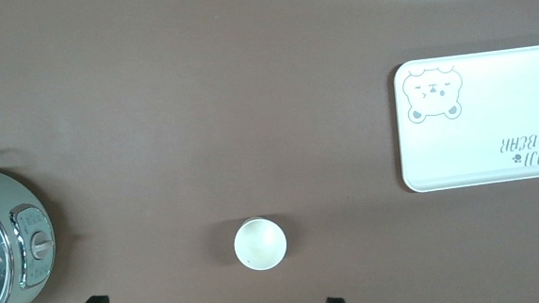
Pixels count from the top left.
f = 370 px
Rotating the image by a full turn, which half holds the bear tray near column 473, row 137, left or right?
1: right
2: left
Answer: 1
Relative to the bear tray near column 473, row 137, is the camera's pointing error a rightward one?
1: yes
2: no
Answer: 2
